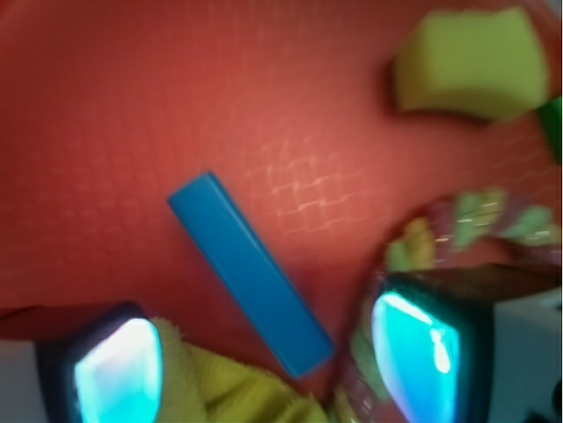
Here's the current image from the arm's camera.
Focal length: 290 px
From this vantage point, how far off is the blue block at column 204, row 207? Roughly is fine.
0.09 m
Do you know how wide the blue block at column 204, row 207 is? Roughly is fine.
0.02 m
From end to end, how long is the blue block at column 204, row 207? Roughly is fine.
0.07 m
